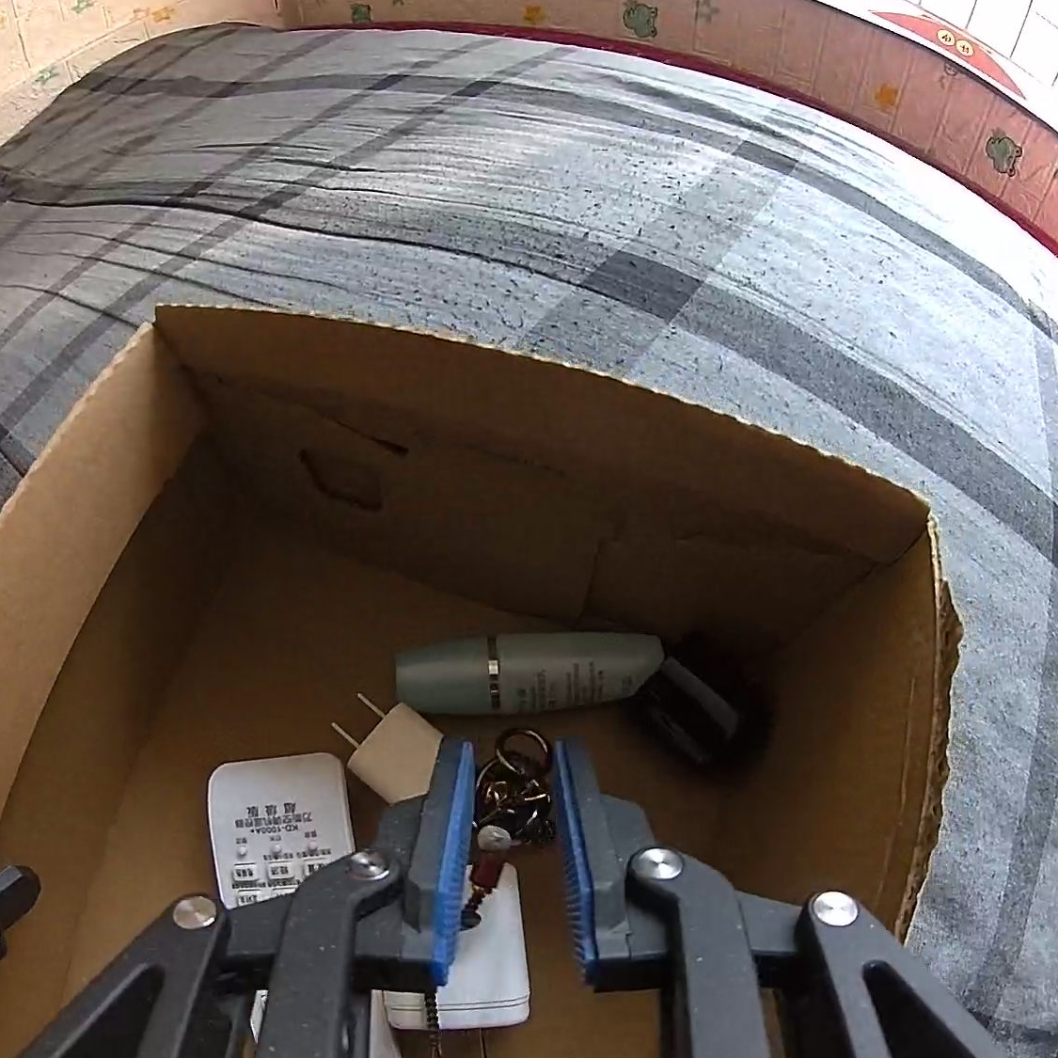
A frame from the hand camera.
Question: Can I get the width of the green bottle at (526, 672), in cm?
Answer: Approximately 2.5 cm.

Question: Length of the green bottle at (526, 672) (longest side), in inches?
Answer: Approximately 3.3 in.

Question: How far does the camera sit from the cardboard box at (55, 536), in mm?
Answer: Approximately 117 mm.

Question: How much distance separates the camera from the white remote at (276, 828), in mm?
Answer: Approximately 155 mm.

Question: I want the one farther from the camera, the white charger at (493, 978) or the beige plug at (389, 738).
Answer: The beige plug.

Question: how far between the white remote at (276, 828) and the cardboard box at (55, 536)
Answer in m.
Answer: Approximately 0.106 m.

